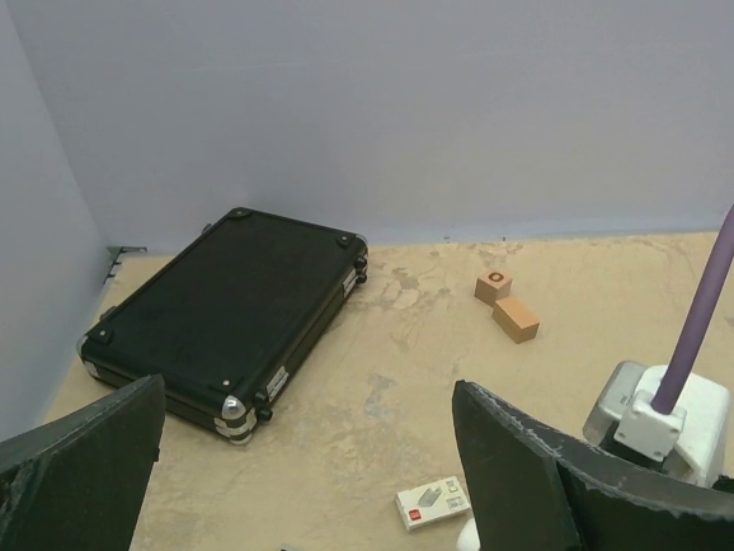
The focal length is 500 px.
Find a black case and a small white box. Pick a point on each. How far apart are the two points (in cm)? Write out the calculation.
Black case: pixel (230, 318), depth ≈ 51.6 cm
Small white box: pixel (438, 500), depth ≈ 40.7 cm
Offset across the image ≈ 24.5 cm
Depth offset = 51.6 - 40.7 = 10.9 cm
Total distance = √(offset across the image² + depth offset²) = √(24.5² + 10.9²) = 26.8 cm
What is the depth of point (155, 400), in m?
0.139
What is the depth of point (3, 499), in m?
0.074
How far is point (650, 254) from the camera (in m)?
0.661
